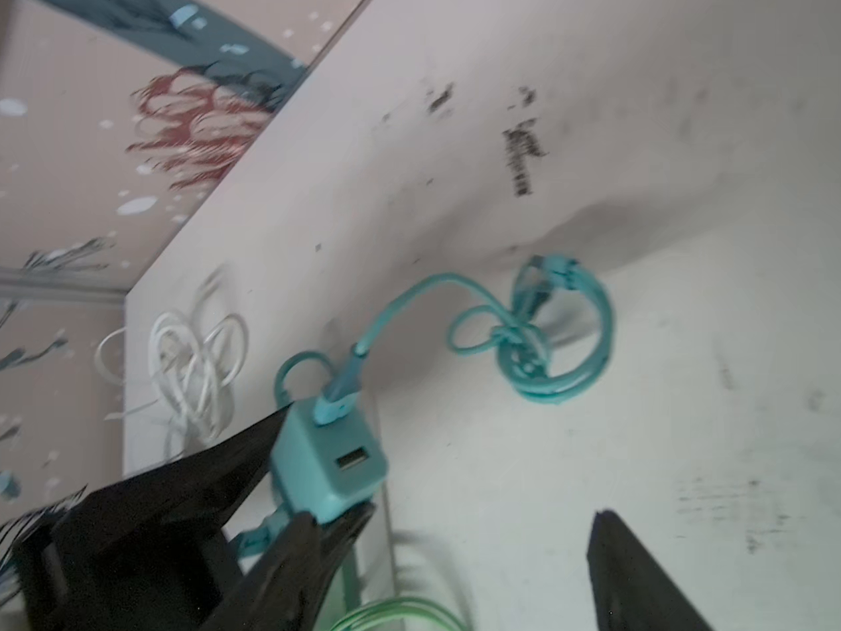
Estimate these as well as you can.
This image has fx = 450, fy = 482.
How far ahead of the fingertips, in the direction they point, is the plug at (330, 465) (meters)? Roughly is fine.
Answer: About 0.05 meters
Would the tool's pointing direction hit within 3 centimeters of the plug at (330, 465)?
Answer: No
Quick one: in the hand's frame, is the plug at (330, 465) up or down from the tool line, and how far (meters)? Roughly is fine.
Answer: Down by 0.04 meters
